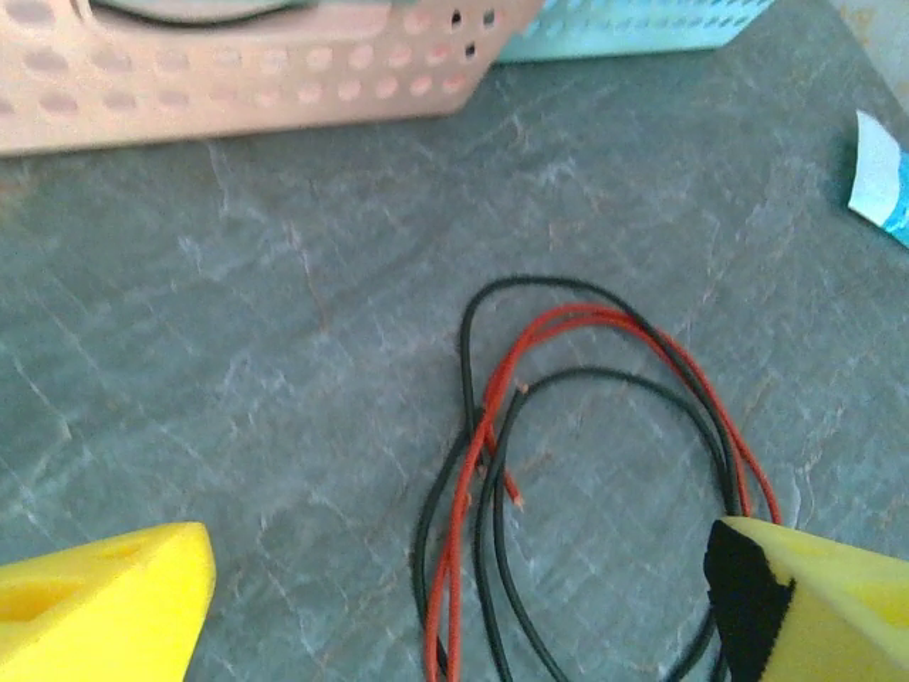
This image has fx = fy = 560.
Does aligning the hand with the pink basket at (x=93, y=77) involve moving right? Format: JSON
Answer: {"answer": false}
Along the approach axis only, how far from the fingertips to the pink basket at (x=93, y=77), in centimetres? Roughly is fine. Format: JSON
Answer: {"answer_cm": 9}
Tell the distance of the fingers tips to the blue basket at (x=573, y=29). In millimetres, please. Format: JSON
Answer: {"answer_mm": 251}
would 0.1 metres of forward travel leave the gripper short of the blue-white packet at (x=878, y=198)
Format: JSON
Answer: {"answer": true}
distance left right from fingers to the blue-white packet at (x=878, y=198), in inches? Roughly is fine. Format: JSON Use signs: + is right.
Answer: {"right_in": 10}
